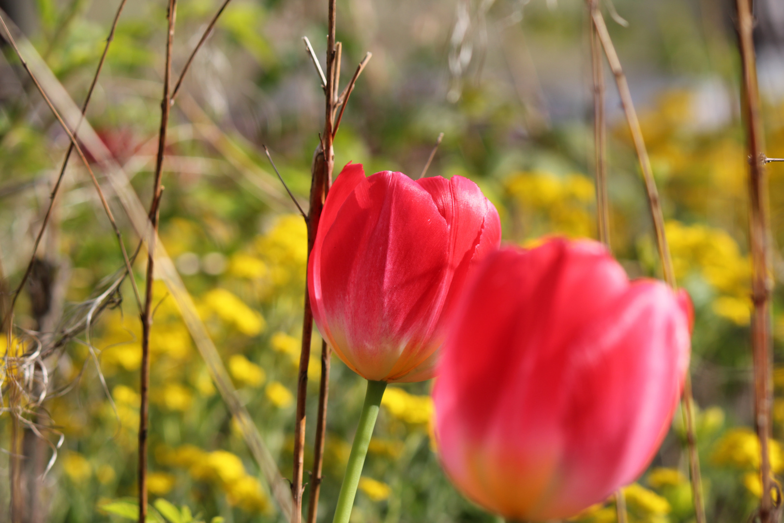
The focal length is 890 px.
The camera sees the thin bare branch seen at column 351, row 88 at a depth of 27.7 cm.
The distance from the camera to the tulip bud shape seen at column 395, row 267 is 25.1 cm.
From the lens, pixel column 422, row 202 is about 25.3 cm away.
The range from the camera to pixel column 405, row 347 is 25.3 cm.
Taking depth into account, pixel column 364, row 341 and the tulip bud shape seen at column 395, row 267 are 2.3 cm apart.
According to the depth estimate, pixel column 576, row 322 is 22.5 cm from the camera.
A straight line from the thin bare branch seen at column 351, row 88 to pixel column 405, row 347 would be 8.3 cm long.
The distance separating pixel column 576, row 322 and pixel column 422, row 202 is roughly 5.7 cm.
